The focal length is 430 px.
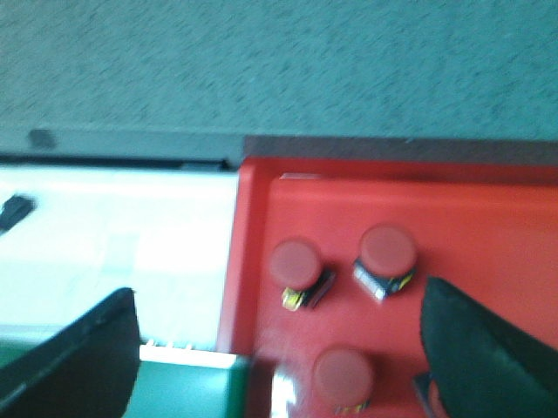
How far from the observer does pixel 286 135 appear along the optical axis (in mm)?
312

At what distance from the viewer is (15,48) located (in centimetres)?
38.3

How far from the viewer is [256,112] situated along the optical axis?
323mm

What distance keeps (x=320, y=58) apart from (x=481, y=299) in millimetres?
224

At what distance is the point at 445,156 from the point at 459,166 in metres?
0.023

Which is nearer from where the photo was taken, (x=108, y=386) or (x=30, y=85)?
(x=108, y=386)

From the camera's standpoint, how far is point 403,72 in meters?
0.317

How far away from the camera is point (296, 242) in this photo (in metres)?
0.295

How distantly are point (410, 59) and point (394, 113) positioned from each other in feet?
0.158

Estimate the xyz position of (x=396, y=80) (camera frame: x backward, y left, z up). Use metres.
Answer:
(-0.315, -0.088, 0.087)

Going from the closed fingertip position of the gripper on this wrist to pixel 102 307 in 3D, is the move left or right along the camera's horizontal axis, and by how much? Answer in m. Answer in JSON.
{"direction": "left", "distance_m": 0.043}

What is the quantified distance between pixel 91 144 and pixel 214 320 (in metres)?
0.185

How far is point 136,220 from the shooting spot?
40.5cm

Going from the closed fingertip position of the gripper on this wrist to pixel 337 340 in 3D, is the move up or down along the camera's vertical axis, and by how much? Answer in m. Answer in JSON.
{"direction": "down", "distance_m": 0.079}

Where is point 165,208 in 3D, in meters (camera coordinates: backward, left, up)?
(-0.405, 0.105, -0.009)

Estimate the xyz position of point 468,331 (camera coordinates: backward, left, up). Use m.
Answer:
(-0.090, -0.040, -0.028)

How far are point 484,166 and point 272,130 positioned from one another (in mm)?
165

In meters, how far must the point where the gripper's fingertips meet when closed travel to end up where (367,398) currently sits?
0.170

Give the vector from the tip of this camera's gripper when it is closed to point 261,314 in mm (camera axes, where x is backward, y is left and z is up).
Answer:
(-236, 15, -63)

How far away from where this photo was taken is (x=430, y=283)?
112 mm

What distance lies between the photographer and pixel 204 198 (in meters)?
0.403

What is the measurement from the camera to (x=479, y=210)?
1.173 ft

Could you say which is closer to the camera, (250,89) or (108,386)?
(108,386)

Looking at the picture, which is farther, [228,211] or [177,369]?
[228,211]

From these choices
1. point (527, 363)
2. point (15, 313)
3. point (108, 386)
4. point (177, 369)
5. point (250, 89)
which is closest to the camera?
point (527, 363)

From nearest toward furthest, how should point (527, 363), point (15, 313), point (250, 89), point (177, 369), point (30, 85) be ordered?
point (527, 363)
point (177, 369)
point (250, 89)
point (30, 85)
point (15, 313)
